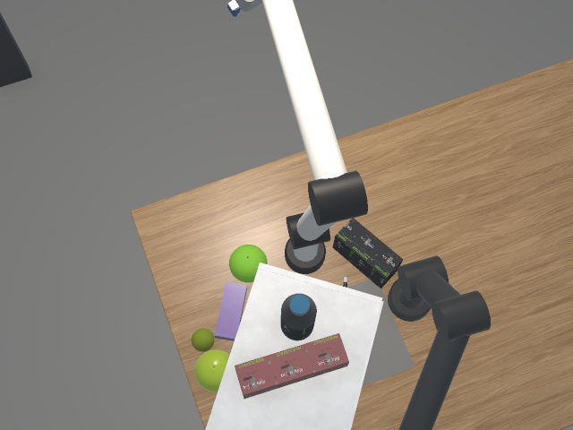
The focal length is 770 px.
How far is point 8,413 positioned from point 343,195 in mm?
1600

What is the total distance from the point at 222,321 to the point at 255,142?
1.13 m

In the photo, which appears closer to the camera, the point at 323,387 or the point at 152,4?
the point at 323,387

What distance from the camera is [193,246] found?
1.68 meters

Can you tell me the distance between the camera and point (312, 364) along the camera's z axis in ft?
3.99

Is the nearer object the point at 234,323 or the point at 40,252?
the point at 234,323

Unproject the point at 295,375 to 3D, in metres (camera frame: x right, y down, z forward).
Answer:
(0.015, 0.254, 1.210)

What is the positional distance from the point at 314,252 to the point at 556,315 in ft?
1.76

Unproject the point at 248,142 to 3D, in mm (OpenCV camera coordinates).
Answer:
(-130, -246, 2616)

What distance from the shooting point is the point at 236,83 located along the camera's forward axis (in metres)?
2.70

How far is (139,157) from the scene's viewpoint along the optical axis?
8.491ft

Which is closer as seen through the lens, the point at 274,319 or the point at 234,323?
the point at 274,319

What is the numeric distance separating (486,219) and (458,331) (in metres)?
0.49

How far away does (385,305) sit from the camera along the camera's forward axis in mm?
1634

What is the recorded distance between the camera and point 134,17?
2798 millimetres

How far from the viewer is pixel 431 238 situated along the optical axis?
169.4 centimetres

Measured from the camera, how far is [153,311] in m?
2.39
